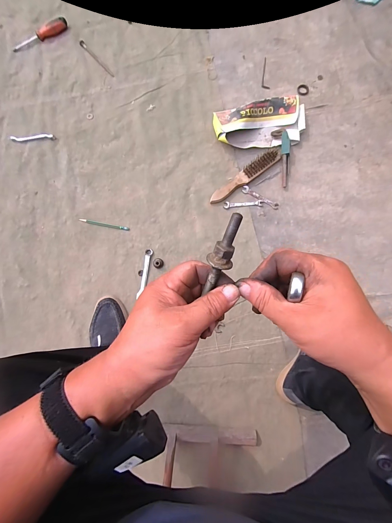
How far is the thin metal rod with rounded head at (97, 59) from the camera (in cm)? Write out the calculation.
Edge pixels: (79, 40), (113, 77)
Physical size parallel to the image plane: about 16.4 cm
Size in the image = sqrt((113 - 79)^2 + (77 - 40)^2) = 50 px
Focal length: about 250 px
Distance from the camera = focal length * physical size / size in the image = 250 * 16.4 / 50 = 82.0 cm
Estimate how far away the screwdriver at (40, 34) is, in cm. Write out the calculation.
Edge pixels: (12, 49), (67, 22)
Physical size parallel to the image plane: about 20.1 cm
Size in the image = sqrt((67 - 12)^2 + (49 - 22)^2) = 61 px
Distance from the camera = focal length * physical size / size in the image = 250 * 20.1 / 61 = 82.4 cm
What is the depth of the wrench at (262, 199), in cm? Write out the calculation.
Edge pixels: (242, 187), (278, 208)
Physical size parallel to the image plane: about 12.6 cm
Size in the image = sqrt((278 - 242)^2 + (208 - 187)^2) = 42 px
Distance from the camera = focal length * physical size / size in the image = 250 * 12.6 / 42 = 75.0 cm
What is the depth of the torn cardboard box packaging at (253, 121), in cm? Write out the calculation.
Edge pixels: (214, 131), (305, 116)
Physical size parallel to the image plane: about 28.6 cm
Size in the image = sqrt((305 - 214)^2 + (131 - 116)^2) = 92 px
Distance from the camera = focal length * physical size / size in the image = 250 * 28.6 / 92 = 77.7 cm
